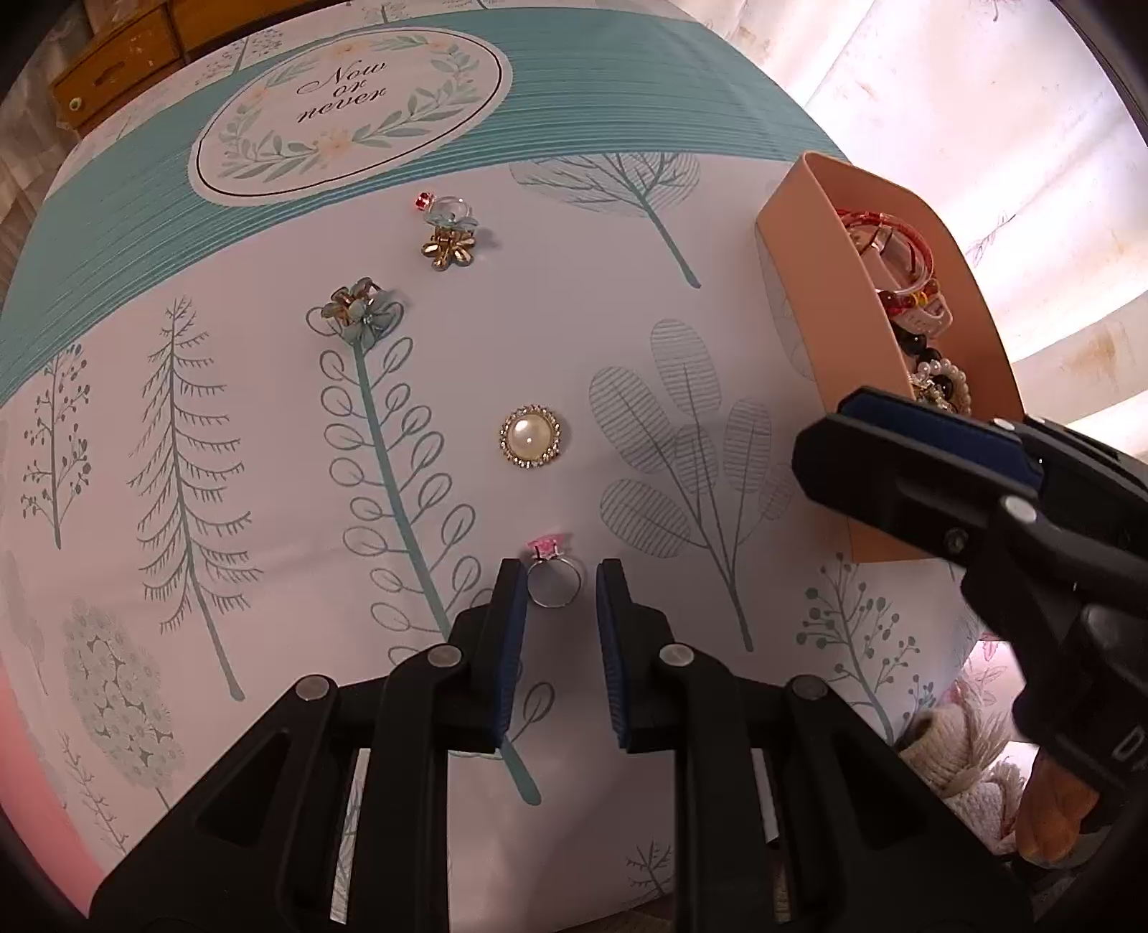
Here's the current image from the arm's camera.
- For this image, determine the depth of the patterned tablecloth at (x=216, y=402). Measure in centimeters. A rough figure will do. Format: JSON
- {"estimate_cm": 13}
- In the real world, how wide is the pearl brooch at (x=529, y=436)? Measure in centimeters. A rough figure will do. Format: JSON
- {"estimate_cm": 2}
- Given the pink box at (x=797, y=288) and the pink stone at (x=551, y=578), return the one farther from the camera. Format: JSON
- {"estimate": "pink box"}
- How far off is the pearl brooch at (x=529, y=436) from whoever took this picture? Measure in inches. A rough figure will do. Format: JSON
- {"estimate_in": 6}
